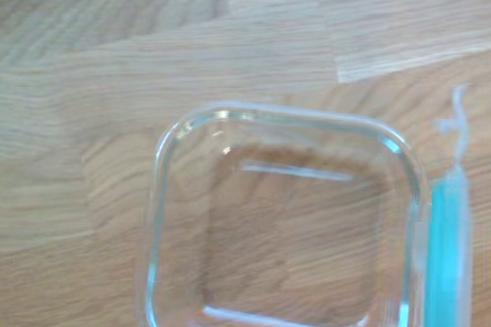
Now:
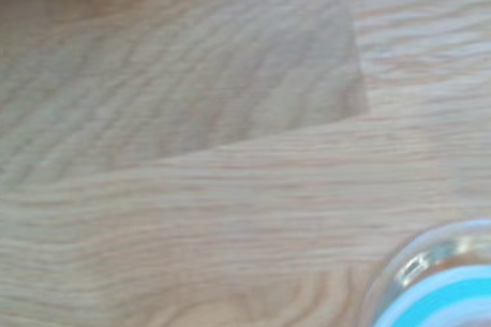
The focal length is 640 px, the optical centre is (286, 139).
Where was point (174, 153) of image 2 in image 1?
[108, 41]
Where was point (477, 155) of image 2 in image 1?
[299, 40]
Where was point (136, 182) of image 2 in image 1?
[85, 60]
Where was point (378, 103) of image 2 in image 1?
[236, 8]
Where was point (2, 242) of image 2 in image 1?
[6, 97]
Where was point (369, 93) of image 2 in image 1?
[230, 2]
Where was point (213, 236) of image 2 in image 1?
[132, 93]
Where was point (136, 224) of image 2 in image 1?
[85, 86]
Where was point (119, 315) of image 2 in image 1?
[74, 142]
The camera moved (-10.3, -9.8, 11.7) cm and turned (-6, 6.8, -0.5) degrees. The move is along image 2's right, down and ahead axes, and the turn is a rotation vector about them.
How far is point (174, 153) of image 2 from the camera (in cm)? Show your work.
Match in image 1: (108, 41)
Lens distortion: small
Without the rotation = (108, 41) rotated by (6, -6.8, 0.5) degrees = (19, -37)
Disparity in y = -37 - 153 = -190 px
Pixels from centre = -37 - 139 = -176 px
Depth = (focal length · move down - pixels from centre · move ahead) / disparity = (640 · (-9.8) - (-176) · 11.7) / (-190) = (-6272 - (-2059.2)) / (-190) = -4212.8 / (-190) = 22.2 cm
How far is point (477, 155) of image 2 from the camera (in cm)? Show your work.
Match in image 1: (299, 40)
Lens distortion: small
Without the rotation = (299, 40) rotated by (6, -6.8, 0.5) degrees = (223, -31)
Disparity in x = 223 - 477 = -254 px
Pixels from centre = 223 - 286 = -63 px
Depth = (focal length · move right - pixels from centre · move ahead) / disparity = (640 · (-10.3) - (-63) · 11.7) / (-254) = (-6592 - (-737.1)) / (-254) = -5854.9 / (-254) = 23.1 cm
